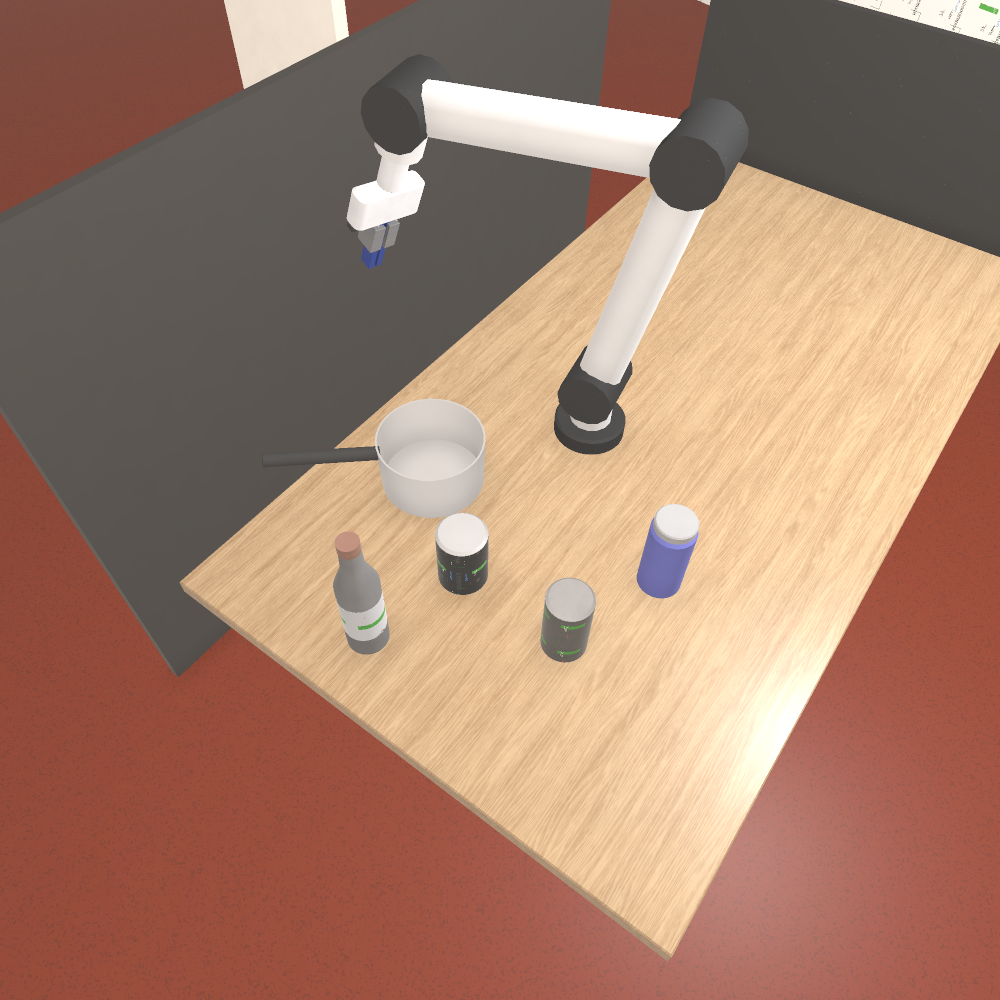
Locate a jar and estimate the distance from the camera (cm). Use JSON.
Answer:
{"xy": [667, 550], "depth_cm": 110.6}

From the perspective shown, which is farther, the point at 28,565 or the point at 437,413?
the point at 28,565

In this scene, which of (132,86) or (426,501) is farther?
(132,86)

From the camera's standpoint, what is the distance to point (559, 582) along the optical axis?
1.08 meters

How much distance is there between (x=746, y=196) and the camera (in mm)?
1858

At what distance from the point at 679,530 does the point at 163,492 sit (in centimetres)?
92.5

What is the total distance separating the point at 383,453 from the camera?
4.323 ft

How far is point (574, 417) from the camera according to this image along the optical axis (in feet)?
4.36

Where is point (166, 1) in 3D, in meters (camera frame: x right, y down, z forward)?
(-1.585, -2.370, 3.913)

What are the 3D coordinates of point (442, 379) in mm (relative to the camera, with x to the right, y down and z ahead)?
(-103, -217, 1480)

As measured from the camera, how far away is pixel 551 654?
3.708 feet

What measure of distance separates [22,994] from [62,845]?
246mm

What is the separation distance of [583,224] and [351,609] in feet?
5.45

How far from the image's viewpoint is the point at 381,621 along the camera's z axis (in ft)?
3.61

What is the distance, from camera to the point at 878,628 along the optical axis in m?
1.90

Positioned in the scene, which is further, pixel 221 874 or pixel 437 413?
pixel 221 874

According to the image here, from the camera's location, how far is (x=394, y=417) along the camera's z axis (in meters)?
1.31

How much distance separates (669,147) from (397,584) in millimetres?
687
